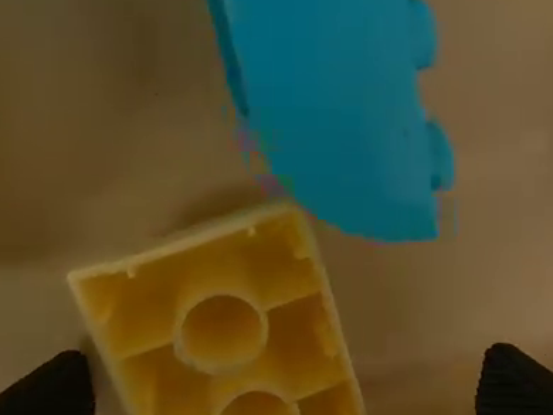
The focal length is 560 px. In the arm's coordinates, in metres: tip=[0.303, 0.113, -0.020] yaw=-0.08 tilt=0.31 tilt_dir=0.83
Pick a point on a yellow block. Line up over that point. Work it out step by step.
Yellow block: at (223, 350)
Spot straight below the gripper: (287, 380)
Gap right in the picture ~ -0.011 m
Gap up in the picture ~ 0.012 m
Picture right, in the arm's axes = (cos(yaw), sin(yaw)) = (cos(-0.08), sin(-0.08)) = (0.997, -0.080)
Picture up, in the arm's axes = (-sin(yaw), cos(yaw)) = (0.080, 0.997)
Move = gap right * picture right + gap up * picture up = -0.011 * (0.997, -0.080) + 0.012 * (0.080, 0.997) = (-0.010, 0.013) m
New position = tip + move = (0.303, 0.113) + (-0.010, 0.013) = (0.293, 0.126) m
Length of the move = sqrt((-0.010)**2 + 0.013**2) = 0.016 m
Lined up to begin with (within 0.02 m)? 0.016 < 0.02, so yes
